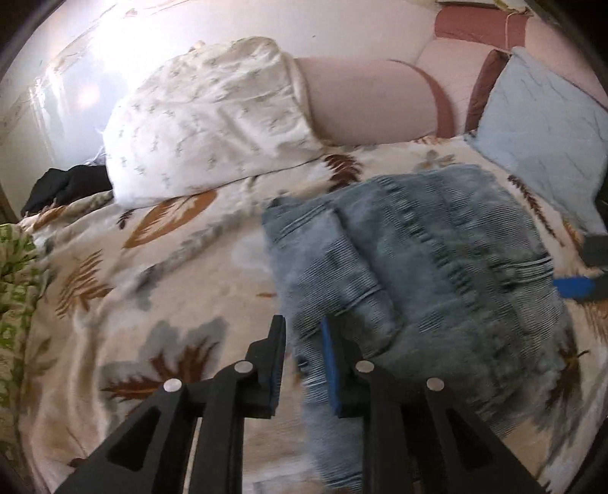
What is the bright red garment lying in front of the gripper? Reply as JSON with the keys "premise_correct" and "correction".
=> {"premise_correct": false, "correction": "The garment in front of the gripper is faded blue-grey, not bright red."}
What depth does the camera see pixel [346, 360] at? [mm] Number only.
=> 79
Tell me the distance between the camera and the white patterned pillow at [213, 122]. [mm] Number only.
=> 281
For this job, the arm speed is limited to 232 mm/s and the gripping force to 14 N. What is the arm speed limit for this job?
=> 232 mm/s
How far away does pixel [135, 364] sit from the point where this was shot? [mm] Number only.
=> 152
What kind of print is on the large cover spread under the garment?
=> It has a print of large leaves.
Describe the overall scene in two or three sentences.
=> A crumpled garment lies on a soft, fabric-covered surface that looks like a bed or sofa. Pillows and padded cushions are lined up along the back, in front of a pale wall. The dark jaws of a gripper reach in from the bottom of the view.
